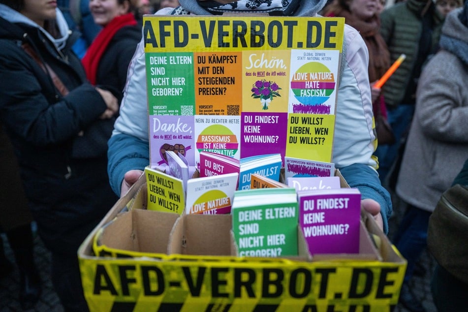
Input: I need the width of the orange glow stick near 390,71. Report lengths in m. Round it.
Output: 0.02 m
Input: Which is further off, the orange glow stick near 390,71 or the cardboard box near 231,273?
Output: the orange glow stick
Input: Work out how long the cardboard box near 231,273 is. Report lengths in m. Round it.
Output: 0.43 m
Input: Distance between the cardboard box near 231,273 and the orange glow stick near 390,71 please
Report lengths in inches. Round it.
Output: 54 in
